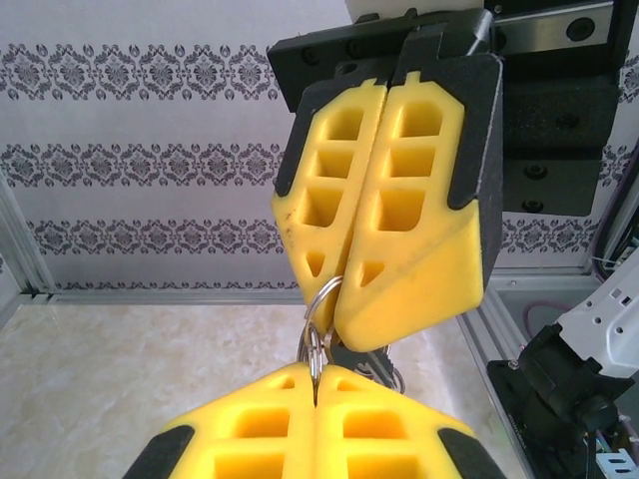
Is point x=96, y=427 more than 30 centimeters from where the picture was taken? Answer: yes
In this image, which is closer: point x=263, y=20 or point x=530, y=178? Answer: point x=530, y=178
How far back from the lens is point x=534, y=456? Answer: approx. 43.3 centimeters
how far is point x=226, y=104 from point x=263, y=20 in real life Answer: approx. 12.0 centimeters
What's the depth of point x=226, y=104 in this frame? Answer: approx. 55.2 centimeters
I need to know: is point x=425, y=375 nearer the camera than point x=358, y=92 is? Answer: no
